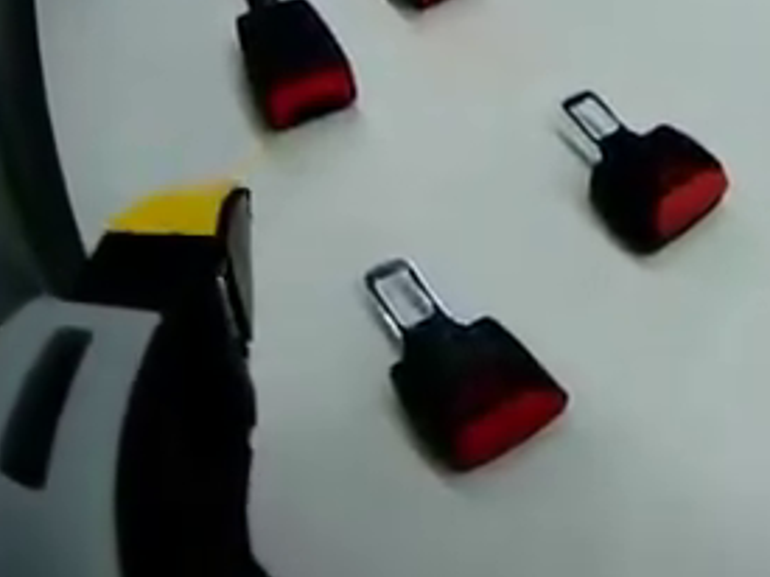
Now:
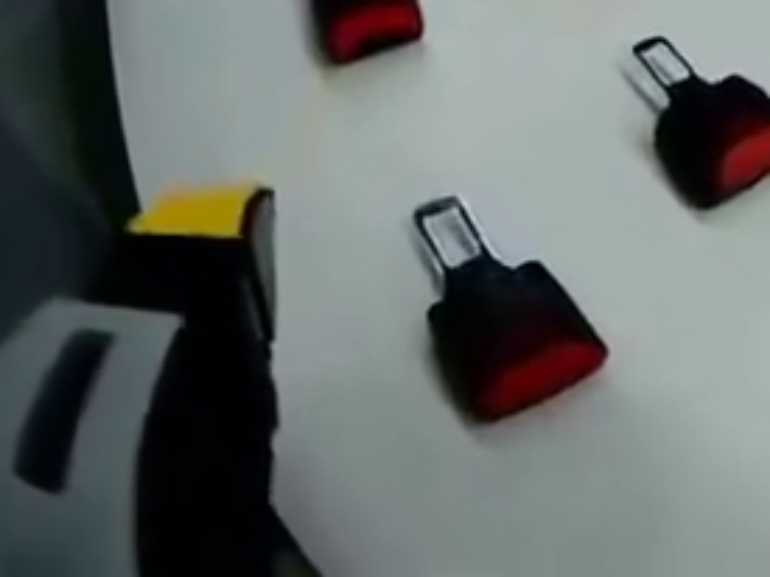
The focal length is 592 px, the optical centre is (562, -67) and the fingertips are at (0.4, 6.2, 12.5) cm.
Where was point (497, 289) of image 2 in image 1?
[453, 346]
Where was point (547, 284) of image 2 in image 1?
[502, 338]
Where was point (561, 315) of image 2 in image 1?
[518, 366]
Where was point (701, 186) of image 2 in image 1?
[639, 233]
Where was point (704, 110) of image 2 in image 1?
[635, 160]
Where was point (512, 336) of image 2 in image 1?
[473, 389]
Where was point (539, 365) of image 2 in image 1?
[502, 415]
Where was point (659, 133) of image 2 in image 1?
[594, 185]
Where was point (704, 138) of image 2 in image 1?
[638, 187]
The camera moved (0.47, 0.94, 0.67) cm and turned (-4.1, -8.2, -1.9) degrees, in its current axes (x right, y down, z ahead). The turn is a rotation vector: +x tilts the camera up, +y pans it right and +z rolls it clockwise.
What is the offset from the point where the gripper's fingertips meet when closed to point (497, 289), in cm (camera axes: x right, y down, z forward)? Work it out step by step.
In image 1: (453, 346)
Lens distortion: too large to triangulate
Depth by eye ≈ 17.4 cm
Right of the camera ≈ -2.2 cm
Down from the camera ≈ 12.1 cm
Offset = (right, down, depth) - fingertips = (-2.2, 12.1, 17.4) - (0.4, 6.2, 12.5) = (-2.6, 5.9, 4.9) cm
Between the fingers? no
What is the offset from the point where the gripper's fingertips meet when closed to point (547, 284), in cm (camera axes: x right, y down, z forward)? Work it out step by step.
In image 1: (502, 338)
Lens distortion: too large to triangulate
Depth by eye ≈ 17.8 cm
Right of the camera ≈ -0.5 cm
Down from the camera ≈ 12.1 cm
Offset = (right, down, depth) - fingertips = (-0.5, 12.1, 17.8) - (0.4, 6.2, 12.5) = (-0.9, 5.9, 5.3) cm
Between the fingers? no
